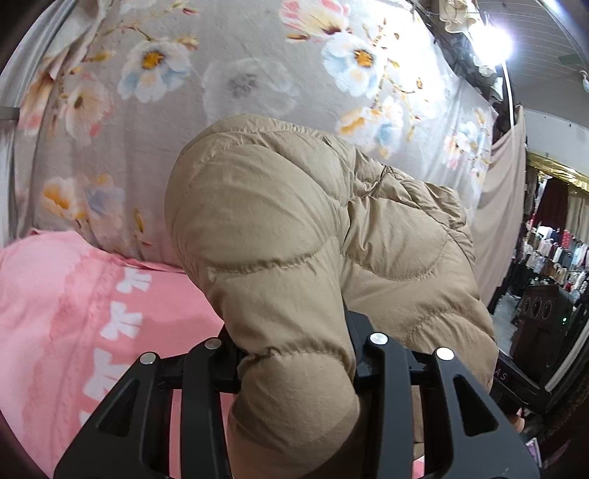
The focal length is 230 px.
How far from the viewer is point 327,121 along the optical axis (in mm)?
505

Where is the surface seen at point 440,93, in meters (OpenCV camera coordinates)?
(0.576, -0.571, 0.610)

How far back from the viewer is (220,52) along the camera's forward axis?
0.332m

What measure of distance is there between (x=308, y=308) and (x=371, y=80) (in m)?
0.657

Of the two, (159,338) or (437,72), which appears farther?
(437,72)

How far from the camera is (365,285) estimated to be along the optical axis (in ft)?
0.456

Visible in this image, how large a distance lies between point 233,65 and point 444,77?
805 millimetres

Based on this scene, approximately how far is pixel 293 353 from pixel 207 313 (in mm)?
518

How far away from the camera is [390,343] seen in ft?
0.234

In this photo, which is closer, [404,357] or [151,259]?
[404,357]

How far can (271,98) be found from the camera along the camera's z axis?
0.428m

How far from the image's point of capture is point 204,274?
0.269ft

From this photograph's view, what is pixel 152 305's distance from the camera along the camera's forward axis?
45.0 cm

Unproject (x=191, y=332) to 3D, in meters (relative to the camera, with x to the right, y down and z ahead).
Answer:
(-0.230, 0.211, 0.439)

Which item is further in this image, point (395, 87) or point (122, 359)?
point (395, 87)

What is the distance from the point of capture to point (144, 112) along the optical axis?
34.5 cm

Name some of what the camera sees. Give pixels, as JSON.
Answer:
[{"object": "pink blanket", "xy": [73, 294]}]
